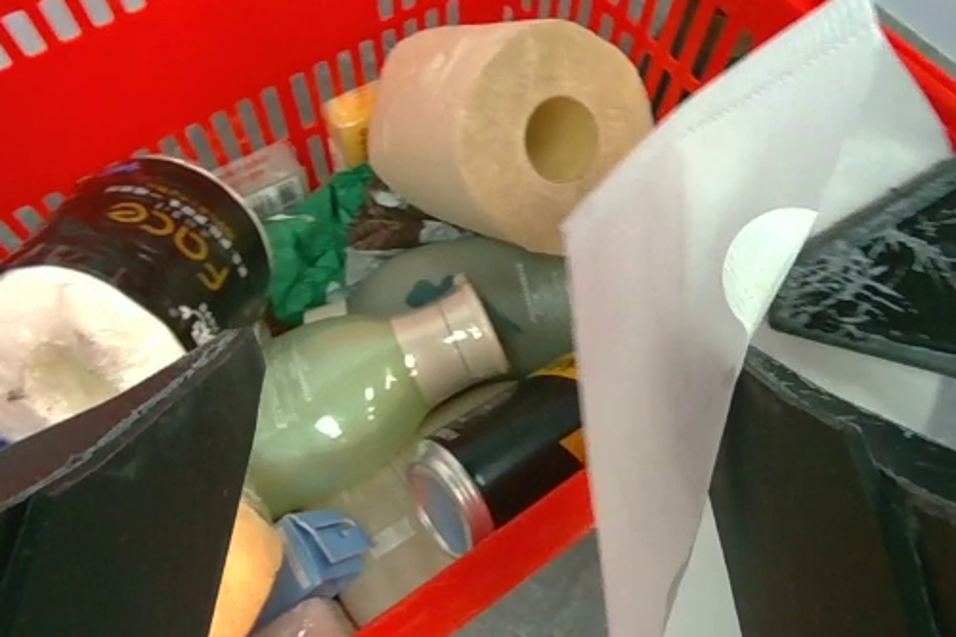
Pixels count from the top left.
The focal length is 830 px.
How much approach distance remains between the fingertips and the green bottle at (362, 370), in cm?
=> About 11.6 centimeters along the axis.
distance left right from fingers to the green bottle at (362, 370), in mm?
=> It's 54 millimeters left.
